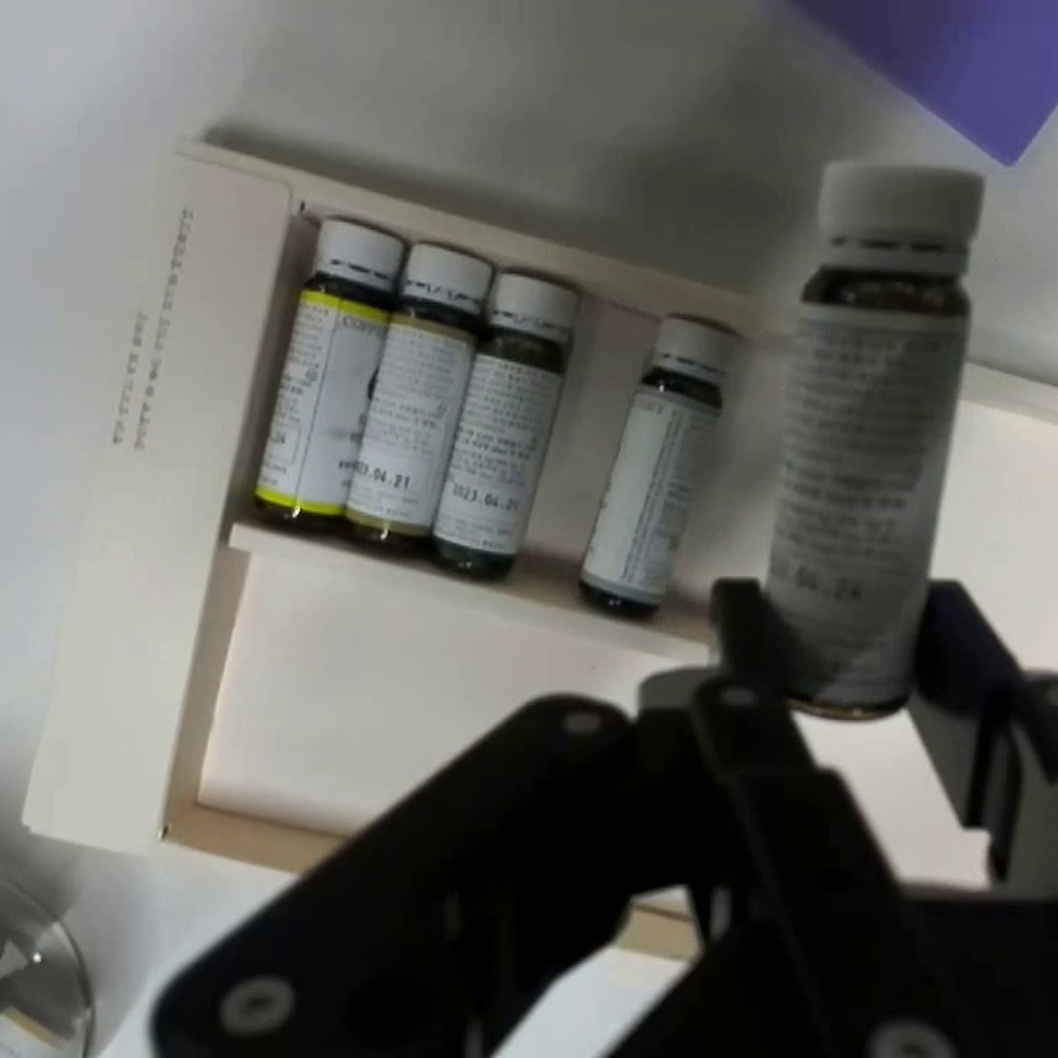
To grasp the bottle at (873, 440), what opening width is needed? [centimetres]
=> ~2.5 centimetres
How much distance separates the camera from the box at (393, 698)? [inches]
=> ~12.0 inches
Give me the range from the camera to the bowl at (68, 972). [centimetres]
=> ~30.8 centimetres
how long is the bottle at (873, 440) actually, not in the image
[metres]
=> ~0.080 metres
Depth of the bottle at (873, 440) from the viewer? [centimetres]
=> ~15.5 centimetres
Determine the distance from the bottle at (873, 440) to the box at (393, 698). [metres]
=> ~0.193 metres
